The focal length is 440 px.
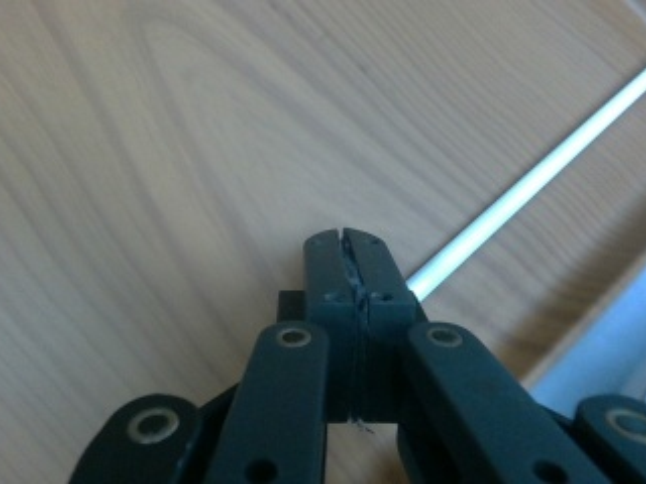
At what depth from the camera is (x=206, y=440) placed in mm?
57

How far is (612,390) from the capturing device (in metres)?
0.121

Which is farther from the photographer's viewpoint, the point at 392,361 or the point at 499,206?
the point at 499,206

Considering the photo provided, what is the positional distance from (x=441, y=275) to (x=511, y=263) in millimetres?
21

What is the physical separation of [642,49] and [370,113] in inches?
3.27

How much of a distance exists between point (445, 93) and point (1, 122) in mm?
118

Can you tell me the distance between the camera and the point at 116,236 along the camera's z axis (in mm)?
108

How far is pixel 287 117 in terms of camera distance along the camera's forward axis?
0.117m

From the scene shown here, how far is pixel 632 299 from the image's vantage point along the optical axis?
0.125 metres

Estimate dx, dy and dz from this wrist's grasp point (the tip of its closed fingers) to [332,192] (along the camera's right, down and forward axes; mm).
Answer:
(-2, -19, 3)

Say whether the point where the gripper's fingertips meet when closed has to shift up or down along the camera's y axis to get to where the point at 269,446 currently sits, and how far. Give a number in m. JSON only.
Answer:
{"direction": "down", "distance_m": 0.017}

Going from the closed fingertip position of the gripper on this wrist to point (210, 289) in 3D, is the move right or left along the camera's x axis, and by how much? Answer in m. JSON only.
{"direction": "left", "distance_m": 0.032}

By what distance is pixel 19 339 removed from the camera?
10.3cm

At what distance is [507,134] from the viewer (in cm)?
12.3

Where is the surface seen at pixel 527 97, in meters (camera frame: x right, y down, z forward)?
(0.057, -0.040, 0.125)

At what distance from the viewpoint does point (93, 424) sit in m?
0.103

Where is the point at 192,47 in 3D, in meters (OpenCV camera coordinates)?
(-0.035, -0.052, 0.116)

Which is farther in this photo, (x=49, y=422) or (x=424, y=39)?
(x=424, y=39)

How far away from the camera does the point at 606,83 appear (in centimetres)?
12.8

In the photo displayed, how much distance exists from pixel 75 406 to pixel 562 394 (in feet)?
0.409

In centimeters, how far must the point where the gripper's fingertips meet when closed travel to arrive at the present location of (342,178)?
2.3

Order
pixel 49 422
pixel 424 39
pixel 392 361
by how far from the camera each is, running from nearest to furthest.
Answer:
pixel 392 361
pixel 49 422
pixel 424 39

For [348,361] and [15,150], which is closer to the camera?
[348,361]

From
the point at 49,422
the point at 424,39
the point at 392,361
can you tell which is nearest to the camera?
the point at 392,361

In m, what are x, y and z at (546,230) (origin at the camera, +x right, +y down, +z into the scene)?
(0.060, -0.003, 0.121)

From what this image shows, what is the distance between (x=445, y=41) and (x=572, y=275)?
73 millimetres
